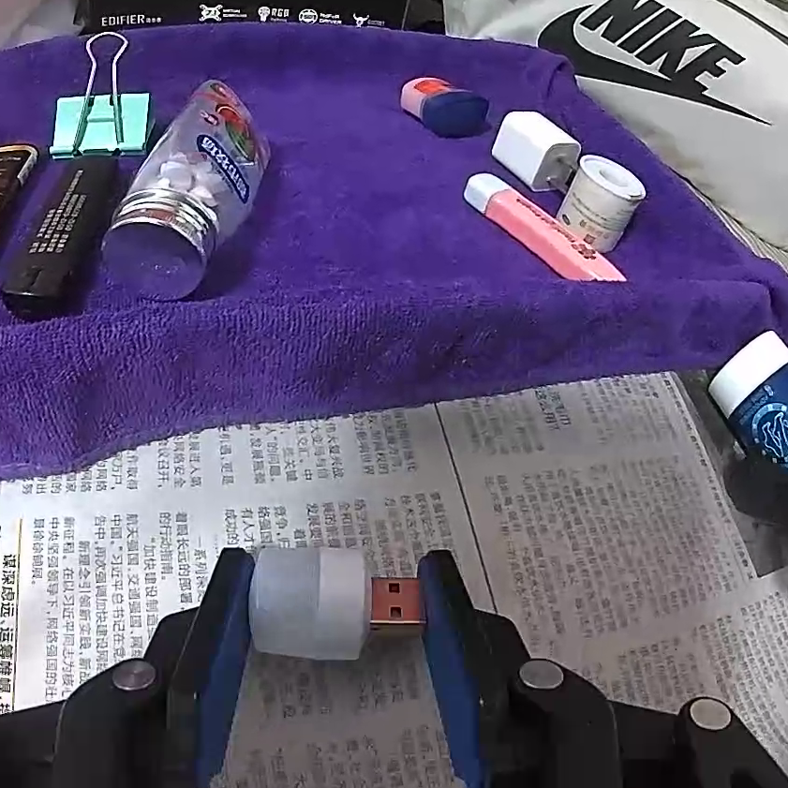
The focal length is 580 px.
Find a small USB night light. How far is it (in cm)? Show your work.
Pixel: (312, 604)
Opposite edges: (336, 548), (336, 660)
Apparent span = 660 - 548 = 112 px
Actual span ≈ 2.2 cm
Distance from the camera = focal length · actual span / apparent span = 580 · 2.2 / 112 = 11.4 cm
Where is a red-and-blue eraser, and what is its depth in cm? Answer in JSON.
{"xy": [438, 103], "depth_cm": 23.7}
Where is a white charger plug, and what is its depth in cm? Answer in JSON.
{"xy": [532, 145], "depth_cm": 21.8}
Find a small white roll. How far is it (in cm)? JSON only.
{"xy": [602, 201], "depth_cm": 19.5}
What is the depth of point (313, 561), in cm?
11.0
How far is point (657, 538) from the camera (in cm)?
14.7
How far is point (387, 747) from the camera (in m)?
0.11
